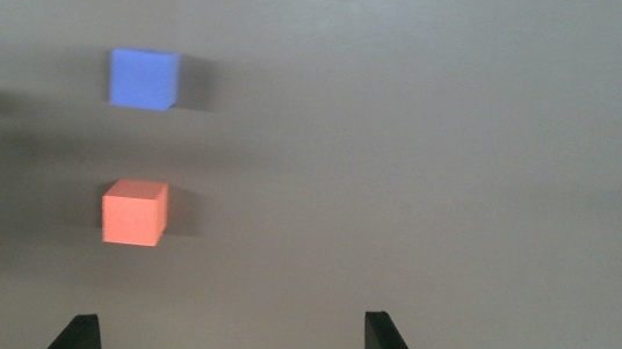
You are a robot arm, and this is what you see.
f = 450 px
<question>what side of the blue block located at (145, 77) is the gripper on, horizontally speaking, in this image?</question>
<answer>Right</answer>
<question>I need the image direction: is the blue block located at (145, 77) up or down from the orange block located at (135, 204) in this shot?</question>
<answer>Up</answer>
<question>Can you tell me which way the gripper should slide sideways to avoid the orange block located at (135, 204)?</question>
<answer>Right</answer>
